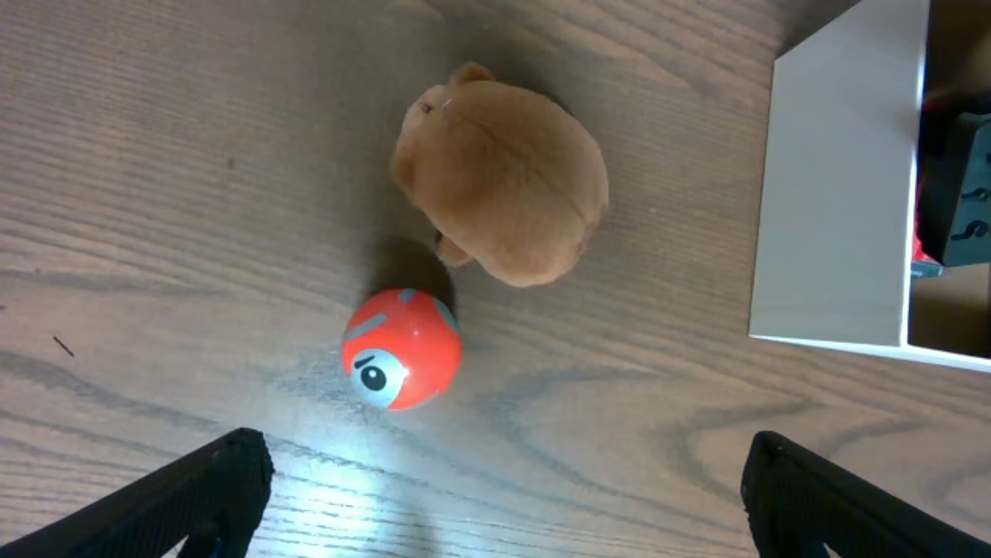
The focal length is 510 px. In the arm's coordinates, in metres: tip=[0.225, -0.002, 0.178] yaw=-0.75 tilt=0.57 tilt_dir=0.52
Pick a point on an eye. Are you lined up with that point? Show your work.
Eye: pixel (380, 372)
Where the gripper would land: (439, 377)
Error right in the picture: about -0.027 m
Error up in the picture: about 0.002 m
Picture right, in the arm's axes = (cos(yaw), sin(yaw)) = (cos(-0.75), sin(-0.75)) = (0.732, -0.682)
Picture up, in the arm's axes = (-sin(yaw), cos(yaw)) = (0.682, 0.732)
Move = error right * picture right + error up * picture up = -0.027 * (0.732, -0.682) + 0.002 * (0.682, 0.732) = (-0.018, 0.020) m
Goal = tip + move = (0.225, -0.002) + (-0.018, 0.020) = (0.207, 0.018) m
Length of the move = sqrt((-0.018)^2 + 0.020^2) = 0.027 m
Lined up (within 0.02 m)? 0.027 >= 0.02, so no
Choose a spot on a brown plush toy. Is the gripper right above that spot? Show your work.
Brown plush toy: pixel (497, 163)
Where the gripper would land: (439, 377)
Error right in the picture: about 0.020 m
Error up in the picture: about 0.094 m
Picture right, in the arm's axes = (cos(yaw), sin(yaw)) = (cos(-0.75), sin(-0.75)) = (0.732, -0.682)
Picture up, in the arm's axes = (-sin(yaw), cos(yaw)) = (0.682, 0.732)
Move = error right * picture right + error up * picture up = 0.020 * (0.732, -0.682) + 0.094 * (0.682, 0.732) = (0.079, 0.055) m
Goal = tip + move = (0.225, -0.002) + (0.079, 0.055) = (0.304, 0.053) m
Length of the move = sqrt(0.079^2 + 0.055^2) = 0.096 m
Lined up (within 0.02 m)? 0.096 >= 0.02, so no
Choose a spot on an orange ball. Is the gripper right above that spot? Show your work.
Orange ball: pixel (400, 346)
Where the gripper would land: (439, 377)
Error right in the picture: about -0.018 m
Error up in the picture: about 0.015 m
Picture right, in the arm's axes = (cos(yaw), sin(yaw)) = (cos(-0.75), sin(-0.75)) = (0.732, -0.682)
Picture up, in the arm's axes = (-sin(yaw), cos(yaw)) = (0.682, 0.732)
Move = error right * picture right + error up * picture up = -0.018 * (0.732, -0.682) + 0.015 * (0.682, 0.732) = (-0.003, 0.023) m
Goal = tip + move = (0.225, -0.002) + (-0.003, 0.023) = (0.222, 0.021) m
Length of the move = sqrt((-0.003)^2 + 0.023^2) = 0.023 m
Lined up (within 0.02 m)? 0.023 >= 0.02, so no
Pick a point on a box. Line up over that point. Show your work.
Box: pixel (841, 301)
Where the gripper would land: (439, 377)
Error right in the picture: about 0.194 m
Error up in the picture: about 0.038 m
Picture right, in the arm's axes = (cos(yaw), sin(yaw)) = (cos(-0.75), sin(-0.75)) = (0.732, -0.682)
Picture up, in the arm's axes = (-sin(yaw), cos(yaw)) = (0.682, 0.732)
Move = error right * picture right + error up * picture up = 0.194 * (0.732, -0.682) + 0.038 * (0.682, 0.732) = (0.168, -0.104) m
Goal = tip + move = (0.225, -0.002) + (0.168, -0.104) = (0.393, -0.106) m
Length of the move = sqrt(0.168^2 + (-0.104)^2) = 0.198 m
Lined up before the move (within 0.02 m)? 0.198 >= 0.02, so no
